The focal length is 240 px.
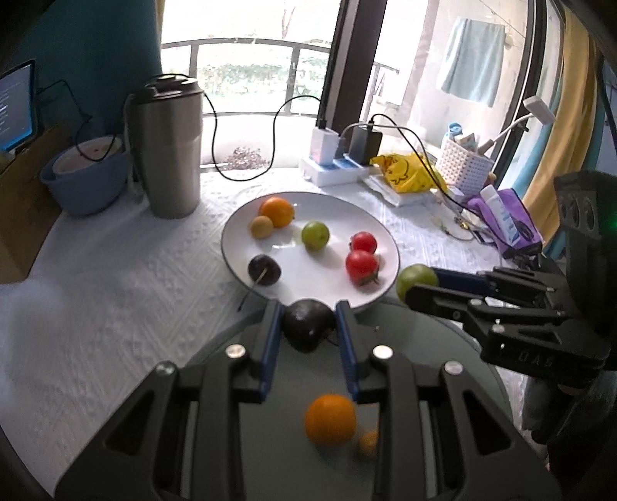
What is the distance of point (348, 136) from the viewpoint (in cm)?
40.8

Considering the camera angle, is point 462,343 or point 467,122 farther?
point 467,122

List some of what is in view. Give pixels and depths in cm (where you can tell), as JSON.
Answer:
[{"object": "steel tumbler", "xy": [168, 147], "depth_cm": 19.8}, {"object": "grey round mat", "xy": [444, 347], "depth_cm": 18.4}, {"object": "dark fruit", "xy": [307, 325], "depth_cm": 10.7}, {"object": "hanging towel", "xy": [472, 64]}, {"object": "loose orange", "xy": [331, 420], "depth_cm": 10.9}, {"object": "white plate", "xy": [383, 234], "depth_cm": 25.4}]

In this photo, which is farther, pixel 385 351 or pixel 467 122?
pixel 467 122

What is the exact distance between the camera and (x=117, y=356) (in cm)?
12.9

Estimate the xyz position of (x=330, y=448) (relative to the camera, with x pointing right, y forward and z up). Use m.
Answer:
(0.016, 0.116, -0.134)

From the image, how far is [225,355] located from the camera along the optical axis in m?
0.075

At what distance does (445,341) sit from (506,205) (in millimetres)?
415

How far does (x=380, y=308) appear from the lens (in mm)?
212

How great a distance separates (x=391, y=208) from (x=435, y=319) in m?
0.198

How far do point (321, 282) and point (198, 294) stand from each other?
113 mm

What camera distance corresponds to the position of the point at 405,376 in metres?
0.064

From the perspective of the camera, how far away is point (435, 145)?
1865 mm

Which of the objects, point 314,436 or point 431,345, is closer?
point 314,436

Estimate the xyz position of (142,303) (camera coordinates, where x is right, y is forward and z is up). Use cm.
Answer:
(-14.7, 17.0, -4.9)

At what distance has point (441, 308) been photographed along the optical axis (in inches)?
4.71

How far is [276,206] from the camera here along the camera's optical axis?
25.4cm

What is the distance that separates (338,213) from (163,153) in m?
0.216
